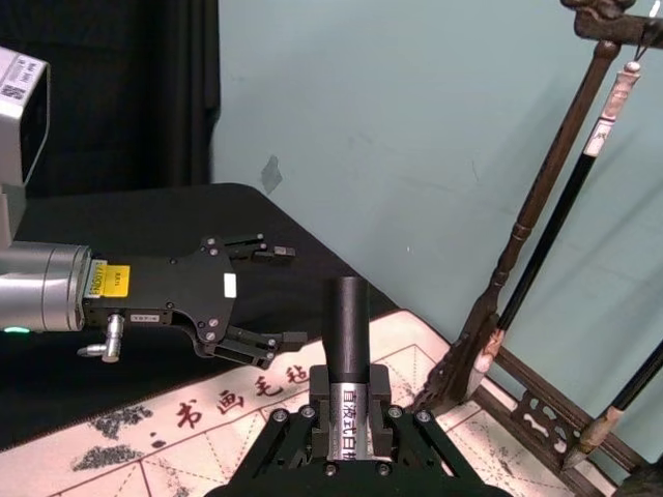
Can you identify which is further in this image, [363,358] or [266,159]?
[266,159]

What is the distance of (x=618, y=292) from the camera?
1.130 ft

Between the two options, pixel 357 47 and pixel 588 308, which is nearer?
pixel 588 308

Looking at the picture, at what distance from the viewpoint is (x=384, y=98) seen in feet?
1.70

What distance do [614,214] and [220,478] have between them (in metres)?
0.38

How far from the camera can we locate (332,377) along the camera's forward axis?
161 millimetres

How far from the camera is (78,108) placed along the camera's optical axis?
736 mm

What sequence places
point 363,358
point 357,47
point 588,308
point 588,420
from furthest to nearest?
point 357,47
point 588,308
point 588,420
point 363,358

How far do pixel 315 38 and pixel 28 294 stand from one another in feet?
1.70

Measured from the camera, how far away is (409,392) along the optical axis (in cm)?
41.1

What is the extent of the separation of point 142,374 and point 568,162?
1.414 ft

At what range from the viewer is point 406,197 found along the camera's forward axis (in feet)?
1.70

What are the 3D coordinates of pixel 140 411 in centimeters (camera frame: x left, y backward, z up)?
(15.8, -33.8, -13.7)

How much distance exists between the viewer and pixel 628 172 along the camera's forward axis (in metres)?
0.33

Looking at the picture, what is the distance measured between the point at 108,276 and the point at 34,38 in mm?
617

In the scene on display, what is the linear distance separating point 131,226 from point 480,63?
1.664 ft

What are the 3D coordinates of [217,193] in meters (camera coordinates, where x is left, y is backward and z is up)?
(0.207, -0.752, 0.102)

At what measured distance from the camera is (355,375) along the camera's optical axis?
0.16 meters

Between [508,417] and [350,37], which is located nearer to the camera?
[508,417]

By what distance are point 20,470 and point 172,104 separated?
69.9cm

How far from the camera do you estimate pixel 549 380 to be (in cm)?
40.4

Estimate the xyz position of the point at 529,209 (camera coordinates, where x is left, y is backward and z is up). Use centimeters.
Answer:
(-13.9, -28.2, 2.7)

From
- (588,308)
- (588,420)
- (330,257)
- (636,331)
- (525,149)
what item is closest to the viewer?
(588,420)
